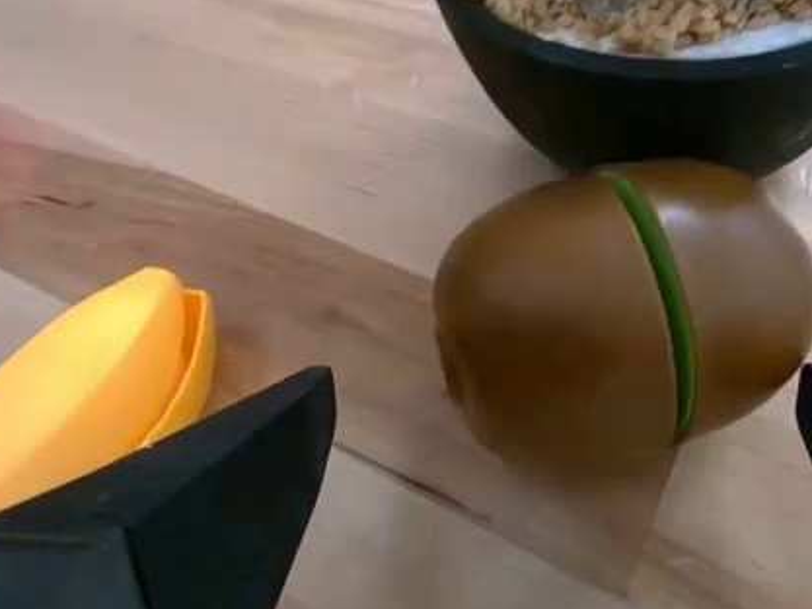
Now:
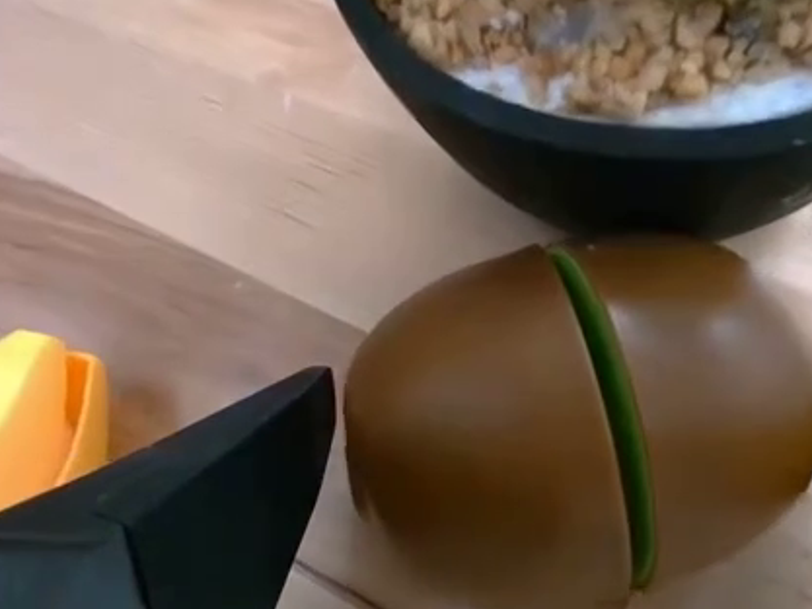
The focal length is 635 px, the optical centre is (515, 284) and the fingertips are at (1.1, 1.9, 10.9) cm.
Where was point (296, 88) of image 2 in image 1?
[364, 90]
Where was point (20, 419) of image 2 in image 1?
[150, 337]
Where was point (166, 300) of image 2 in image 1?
[256, 259]
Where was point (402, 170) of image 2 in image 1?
[455, 149]
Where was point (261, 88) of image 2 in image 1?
[334, 91]
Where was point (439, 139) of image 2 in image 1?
[502, 101]
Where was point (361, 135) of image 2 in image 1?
[419, 125]
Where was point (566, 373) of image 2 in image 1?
[624, 257]
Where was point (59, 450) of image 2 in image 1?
[175, 374]
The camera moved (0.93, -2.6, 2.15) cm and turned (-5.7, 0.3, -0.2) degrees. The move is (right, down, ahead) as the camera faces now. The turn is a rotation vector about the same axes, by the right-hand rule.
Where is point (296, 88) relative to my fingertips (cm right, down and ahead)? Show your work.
In image 1: (364, 90)
Lens distortion: small
Without the rotation = (364, 90) rotated by (5.7, -0.3, 0.2) degrees = (356, 18)
Parallax in y = 18 − 88 = -70 px
Pixels from centre = 18 − 284 = -266 px
Depth = (focal length × move down − pixels from centre × move ahead) / parallax = (635 × (-2.6) − (-266) × 2.15) / (-70) = (-1651 − (-571.9)) / (-70) = -1079.1 / (-70) = 15.4 cm
Right of the camera = (x − centre x) × depth / focal length = (296 − 515) × 15.4 / 635 = -5.3 cm
Down from the camera = (y − centre y) × depth / focal length = (88 − 284) × 15.4 / 635 = -4.8 cm
Offset = (right, down, depth) − fingertips = (-5.3, -4.8, 15.4) − (1.1, 1.9, 10.9) = (-6.4, -6.7, 4.5) cm
Between the fingers? no
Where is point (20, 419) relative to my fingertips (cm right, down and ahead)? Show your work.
In image 1: (150, 337)
Lens distortion: small
Without the rotation = (150, 337) rotated by (5.7, -0.3, 0.2) degrees = (147, 272)
Parallax in y = 272 − 419 = -147 px
Pixels from centre = 272 − 284 = -12 px
Depth = (focal length × move down − pixels from centre × move ahead) / parallax = (635 × (-2.6) − (-12) × 2.15) / (-147) = (-1651 − (-25.8)) / (-147) = -1625.2 / (-147) = 11.1 cm
Right of the camera = (x − centre x) × depth / focal length = (20 − 515) × 11.1 / 635 = -8.7 cm
Down from the camera = (y − centre y) × depth / focal length = (419 − 284) × 11.1 / 635 = 2.4 cm
Offset = (right, down, depth) − fingertips = (-8.7, 2.4, 11.1) − (1.1, 1.9, 10.9) = (-9.8, 0.5, 0.2) cm
Between the fingers? no
